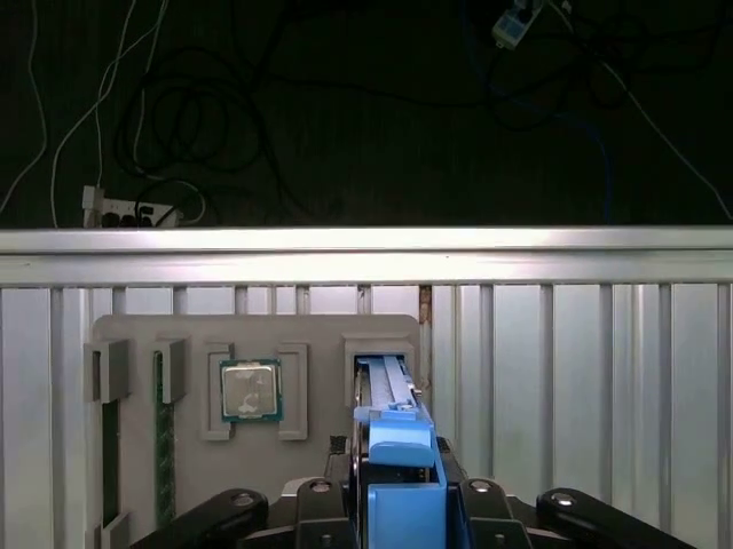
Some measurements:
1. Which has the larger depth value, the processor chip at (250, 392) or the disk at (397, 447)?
the processor chip
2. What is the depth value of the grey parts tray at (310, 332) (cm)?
28 centimeters
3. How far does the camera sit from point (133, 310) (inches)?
11 inches
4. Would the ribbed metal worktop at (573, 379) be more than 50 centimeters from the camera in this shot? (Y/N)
N
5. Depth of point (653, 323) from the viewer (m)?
0.30 meters
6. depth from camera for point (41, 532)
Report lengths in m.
0.29 meters
